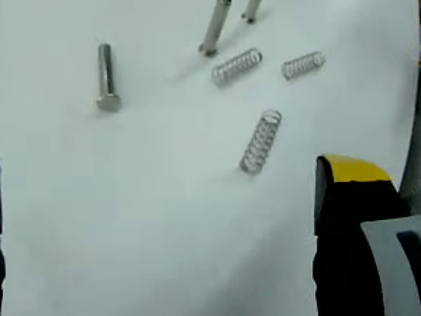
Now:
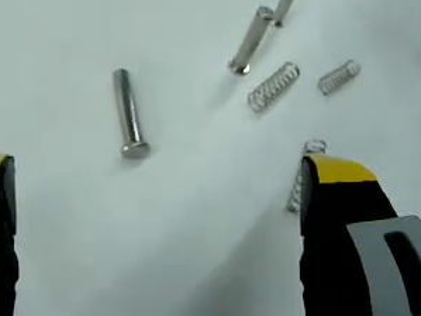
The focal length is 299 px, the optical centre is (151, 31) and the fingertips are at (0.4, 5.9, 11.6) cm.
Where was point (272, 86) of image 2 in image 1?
[235, 66]
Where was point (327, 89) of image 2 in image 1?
[290, 74]
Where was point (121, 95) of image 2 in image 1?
[104, 63]
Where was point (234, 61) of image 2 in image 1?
[202, 45]
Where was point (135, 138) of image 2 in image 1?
[110, 93]
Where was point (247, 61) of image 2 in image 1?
[214, 45]
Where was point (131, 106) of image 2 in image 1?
[111, 71]
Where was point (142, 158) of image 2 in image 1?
[115, 112]
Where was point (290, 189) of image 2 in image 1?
[245, 150]
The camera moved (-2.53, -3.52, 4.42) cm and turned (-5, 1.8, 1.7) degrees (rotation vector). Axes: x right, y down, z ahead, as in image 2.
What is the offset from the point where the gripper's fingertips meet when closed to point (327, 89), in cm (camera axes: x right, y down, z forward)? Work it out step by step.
Same point in image 1: (290, 74)
Lens distortion: too large to triangulate
Estimated depth ≈ 20.9 cm
Right of the camera ≈ 14.3 cm
Down from the camera ≈ 4.7 cm
Offset = (right, down, depth) − fingertips = (14.3, 4.7, 20.9) − (0.4, 5.9, 11.6) = (13.9, -1.2, 9.3) cm
Is that point where the fingertips would close? no
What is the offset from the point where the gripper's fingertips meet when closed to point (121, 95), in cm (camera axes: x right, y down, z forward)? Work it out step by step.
Same point in image 1: (104, 63)
Lens distortion: small
Corrected for the turn = (104, 63) rotated by (5, -1.8, -1.7) degrees = (95, 38)
Parallax in y = 38 − 95 = -57 px
Pixels from centre = 38 − 31 = 7 px
Depth = (focal length × move down − pixels from centre × move ahead) / parallax = (299 × (-3.52) − 7 × 4.42) / (-57) = (-1052.48 − 30.94) / (-57) = -1083.42 / (-57) = 19.0 cm
Right of the camera ≈ -1.9 cm
Down from the camera ≈ 4.2 cm
Offset = (right, down, depth) − fingertips = (-1.9, 4.2, 19.0) − (0.4, 5.9, 11.6) = (-2.3, -1.7, 7.4) cm
Is that point where the fingertips would close? no
